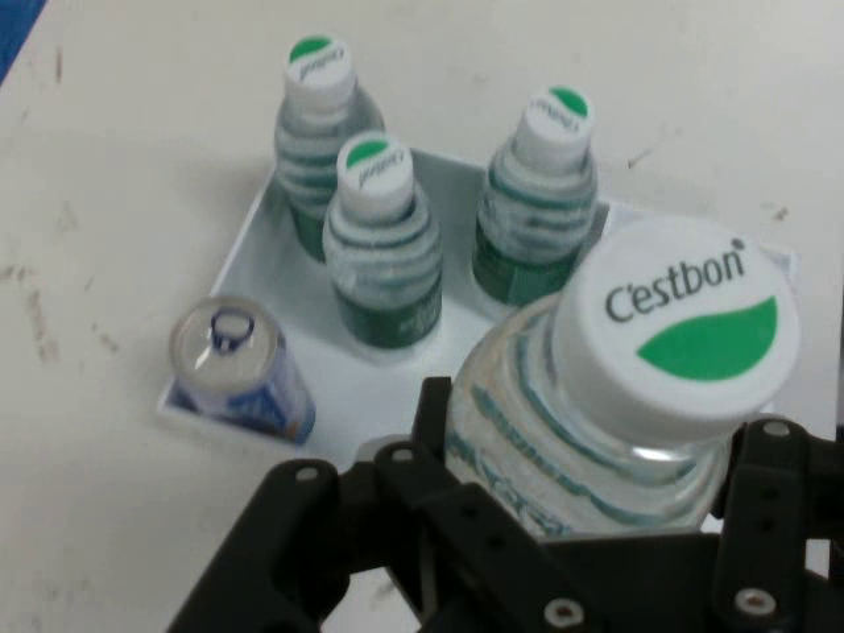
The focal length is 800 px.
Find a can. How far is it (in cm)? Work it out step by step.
Location: (235, 369)
Edge pixels: (190, 399), (290, 355)
Apparent size = √((290 - 190)² + (399 - 355)²) = 109 px
Actual size ≈ 4.9 cm
Distance from the camera = focal length · actual size / apparent size = 800 · 4.9 / 109 = 36.0 cm
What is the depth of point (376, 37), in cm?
60.8
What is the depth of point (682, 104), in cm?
58.8
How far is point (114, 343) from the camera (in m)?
0.505
